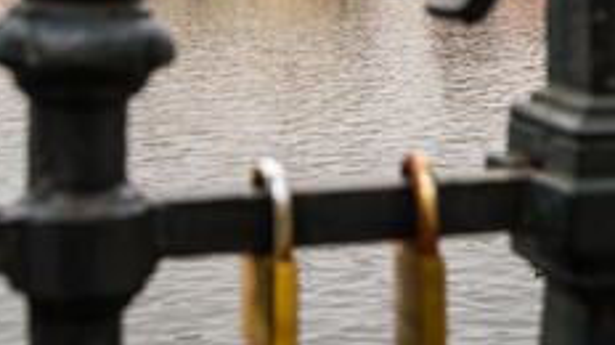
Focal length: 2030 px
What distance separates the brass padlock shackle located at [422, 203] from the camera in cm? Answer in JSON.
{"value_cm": 74.2}
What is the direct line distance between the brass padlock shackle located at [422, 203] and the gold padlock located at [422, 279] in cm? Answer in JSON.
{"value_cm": 2.8}
